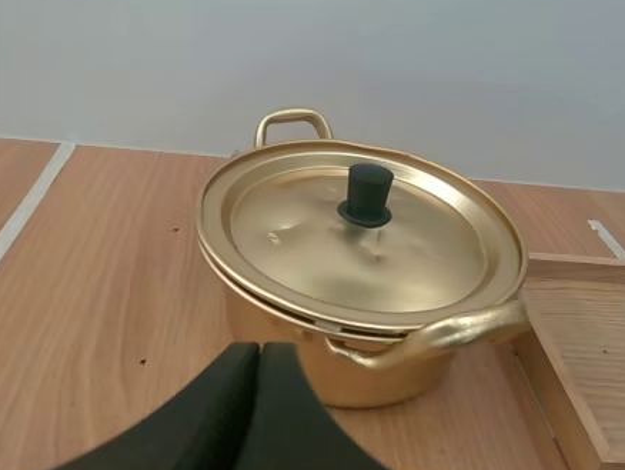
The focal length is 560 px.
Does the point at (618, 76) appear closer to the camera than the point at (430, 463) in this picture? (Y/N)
N
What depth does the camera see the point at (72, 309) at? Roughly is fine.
0.31 metres
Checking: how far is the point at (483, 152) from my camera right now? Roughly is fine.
0.49 metres
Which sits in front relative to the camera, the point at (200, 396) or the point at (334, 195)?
the point at (200, 396)
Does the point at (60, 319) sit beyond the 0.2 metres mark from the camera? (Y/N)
Y
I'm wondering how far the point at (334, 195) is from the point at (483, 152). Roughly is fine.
0.24 metres
